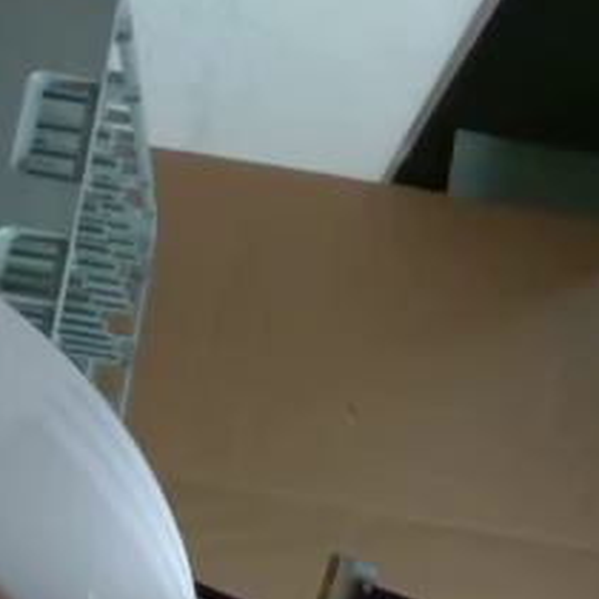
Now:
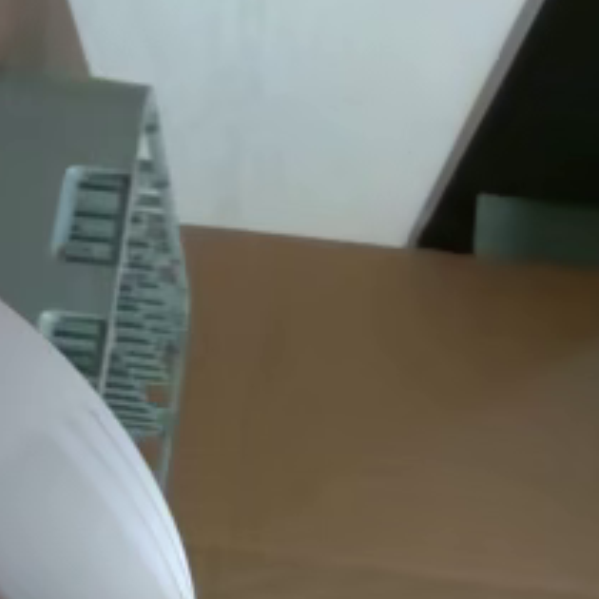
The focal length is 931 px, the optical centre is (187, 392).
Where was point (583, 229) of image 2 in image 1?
[562, 173]
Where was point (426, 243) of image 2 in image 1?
[402, 179]
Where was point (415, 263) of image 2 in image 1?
[391, 199]
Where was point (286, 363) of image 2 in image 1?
[253, 297]
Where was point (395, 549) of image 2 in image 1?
[354, 489]
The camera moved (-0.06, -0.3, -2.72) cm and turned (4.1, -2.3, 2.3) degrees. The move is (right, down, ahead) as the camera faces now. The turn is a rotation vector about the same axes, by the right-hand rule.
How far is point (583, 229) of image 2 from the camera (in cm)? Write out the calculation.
Same point in image 1: (562, 173)
Lens distortion: small
Without the rotation = (562, 173) rotated by (-4.1, 2.3, -2.3) degrees = (592, 224)
Parallax in x = 592 - 583 = 9 px, too small to triangulate
Depth by eye ~ 119.9 cm
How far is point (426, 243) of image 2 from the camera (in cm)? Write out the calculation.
Same point in image 1: (402, 179)
Lens distortion: small
Without the rotation = (402, 179) rotated by (-4.1, 2.3, -2.3) degrees = (431, 237)
Parallax in y = 237 - 243 = -6 px, too small to triangulate
Depth by eye ~ 120.6 cm
